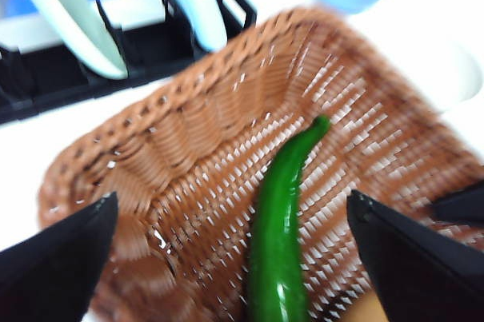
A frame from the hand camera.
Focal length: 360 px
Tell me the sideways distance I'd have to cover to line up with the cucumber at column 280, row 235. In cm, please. 3.2 centimetres to the right
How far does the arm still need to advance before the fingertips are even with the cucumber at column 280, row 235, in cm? 9.5 centimetres
